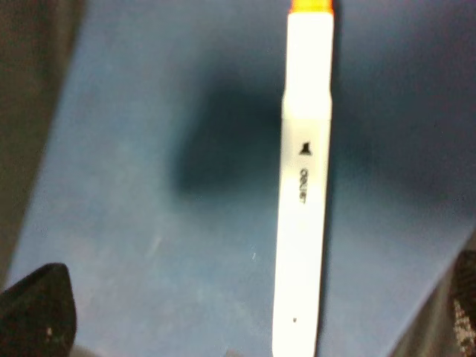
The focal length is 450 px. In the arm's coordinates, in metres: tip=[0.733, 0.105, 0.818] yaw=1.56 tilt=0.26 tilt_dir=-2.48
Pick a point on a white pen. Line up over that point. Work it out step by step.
White pen: at (306, 100)
Going straight down, the gripper lands at: (273, 229)
Offset right in the picture ≈ 0.012 m
Offset up in the picture ≈ 0.050 m
Picture right, in the arm's axes = (cos(yaw), sin(yaw)) = (cos(1.56), sin(1.56)) = (0.011, 1.000)
Picture up, in the arm's axes = (-sin(yaw), cos(yaw)) = (-1.000, 0.011)
Move = offset right * picture right + offset up * picture up = 0.012 * (0.011, 1.000) + 0.050 * (-1.000, 0.011) = (-0.050, 0.013) m
Goal = tip + move = (0.733, 0.105) + (-0.050, 0.013) = (0.683, 0.118) m
Length of the move = sqrt((-0.050)^2 + 0.013^2) = 0.052 m
Lined up before the move (within 0.02 m)? 0.052 >= 0.02, so no
